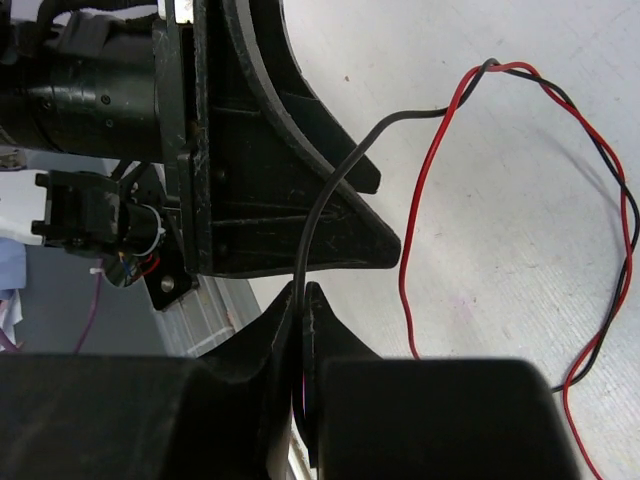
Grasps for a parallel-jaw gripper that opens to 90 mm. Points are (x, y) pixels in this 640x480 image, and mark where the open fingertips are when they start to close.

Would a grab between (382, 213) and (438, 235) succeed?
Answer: No

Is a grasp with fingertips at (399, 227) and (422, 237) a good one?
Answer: No

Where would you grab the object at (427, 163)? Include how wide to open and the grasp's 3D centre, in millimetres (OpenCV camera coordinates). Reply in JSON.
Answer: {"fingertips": [[424, 137], [459, 149]], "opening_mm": 34, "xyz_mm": [107, -91, 345]}

